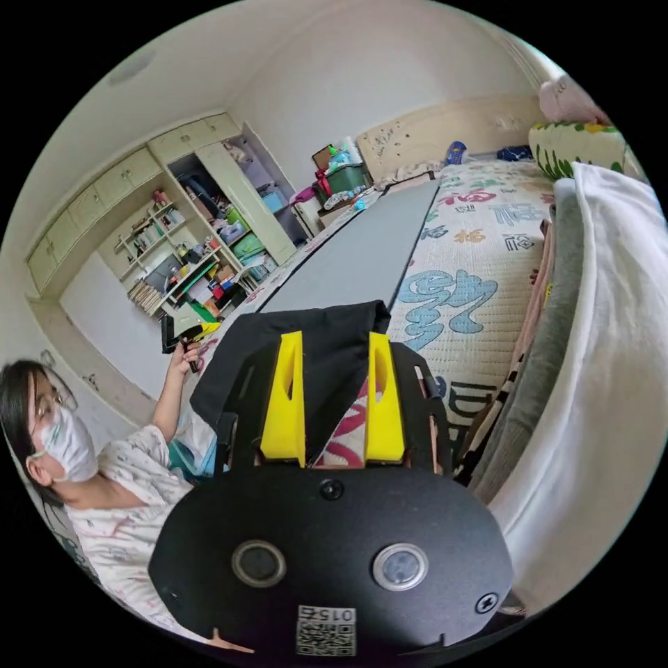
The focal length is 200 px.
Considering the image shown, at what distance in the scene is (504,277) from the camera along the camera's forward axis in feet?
0.677

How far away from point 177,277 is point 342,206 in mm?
2001

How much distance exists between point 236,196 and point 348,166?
148.6 cm

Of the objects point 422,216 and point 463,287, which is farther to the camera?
point 422,216

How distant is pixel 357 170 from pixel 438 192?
1.531 m

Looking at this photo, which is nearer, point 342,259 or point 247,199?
point 342,259

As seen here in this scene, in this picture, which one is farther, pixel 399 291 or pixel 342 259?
pixel 342 259

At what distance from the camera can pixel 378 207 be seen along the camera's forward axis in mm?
858

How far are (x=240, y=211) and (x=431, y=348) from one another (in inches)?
110.65

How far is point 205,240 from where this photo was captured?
6.479 ft

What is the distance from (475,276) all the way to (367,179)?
2254mm

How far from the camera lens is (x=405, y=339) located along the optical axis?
0.245 m

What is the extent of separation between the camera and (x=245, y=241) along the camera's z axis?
7.417 ft

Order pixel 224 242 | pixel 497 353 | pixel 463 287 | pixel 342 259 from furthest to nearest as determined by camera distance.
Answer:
pixel 224 242, pixel 342 259, pixel 463 287, pixel 497 353

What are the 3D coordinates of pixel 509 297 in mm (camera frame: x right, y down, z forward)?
(221, -53, 186)

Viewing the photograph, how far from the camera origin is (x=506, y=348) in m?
0.157

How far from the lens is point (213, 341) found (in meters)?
0.719

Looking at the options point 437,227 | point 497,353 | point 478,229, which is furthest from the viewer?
point 437,227

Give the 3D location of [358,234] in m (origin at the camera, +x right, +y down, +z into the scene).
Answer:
(0.089, -0.381, 0.652)

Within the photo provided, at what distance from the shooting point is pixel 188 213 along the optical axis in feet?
5.785

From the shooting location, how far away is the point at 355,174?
1620 millimetres

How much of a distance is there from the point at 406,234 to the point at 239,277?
78.23 inches

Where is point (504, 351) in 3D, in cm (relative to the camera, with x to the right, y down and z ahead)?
(17.6, 1.3, 15.7)
